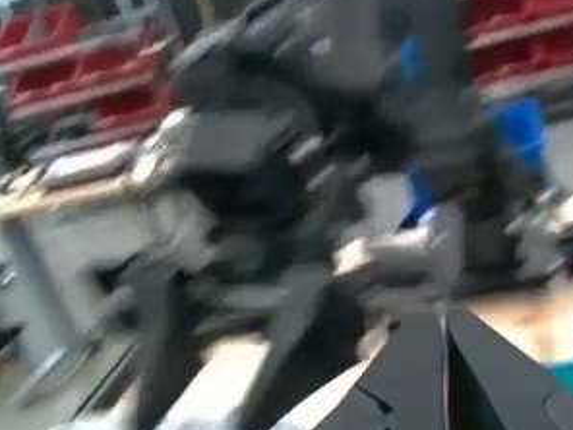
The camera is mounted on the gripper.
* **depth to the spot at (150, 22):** 4.7 m
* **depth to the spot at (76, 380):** 2.6 m
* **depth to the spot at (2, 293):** 3.4 m
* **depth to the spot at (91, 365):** 2.7 m
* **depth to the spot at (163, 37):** 4.7 m
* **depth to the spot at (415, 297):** 0.6 m
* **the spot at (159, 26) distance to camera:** 4.7 m
